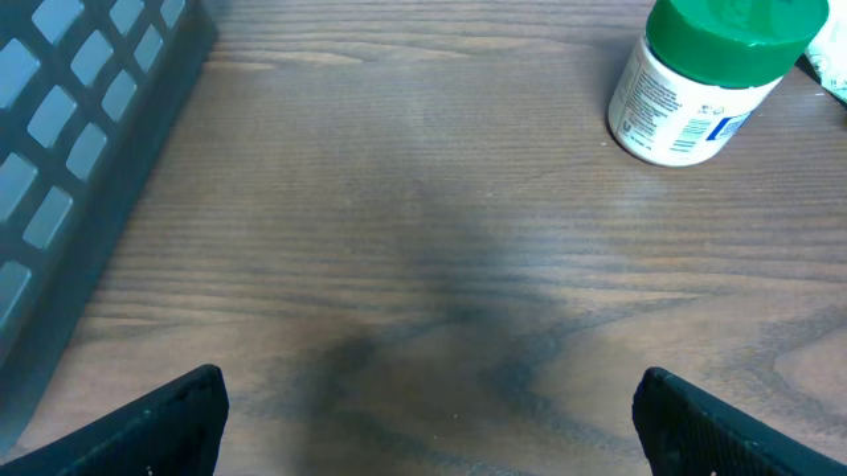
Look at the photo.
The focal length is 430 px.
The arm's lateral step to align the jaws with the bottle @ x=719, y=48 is 0.123 m to the right.
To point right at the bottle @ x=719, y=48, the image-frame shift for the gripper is up.
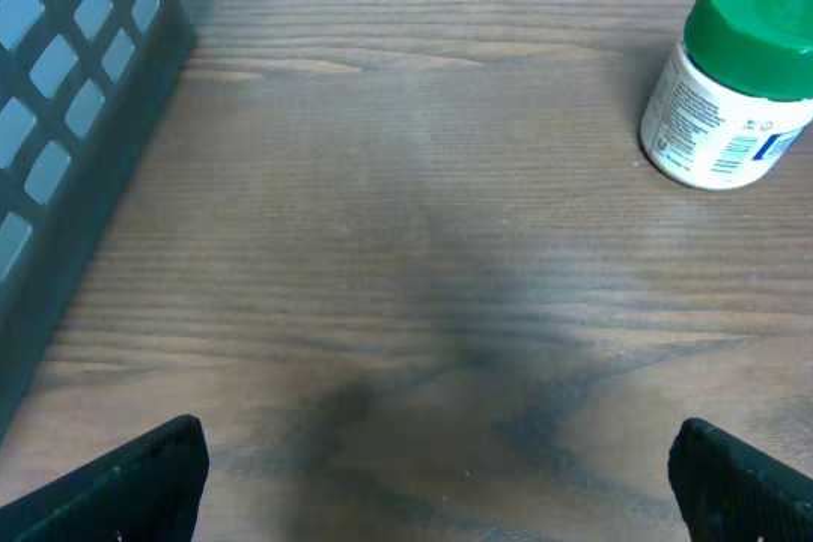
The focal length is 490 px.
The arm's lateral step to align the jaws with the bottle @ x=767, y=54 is 0.123 m to the right.
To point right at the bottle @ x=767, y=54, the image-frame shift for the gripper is up.
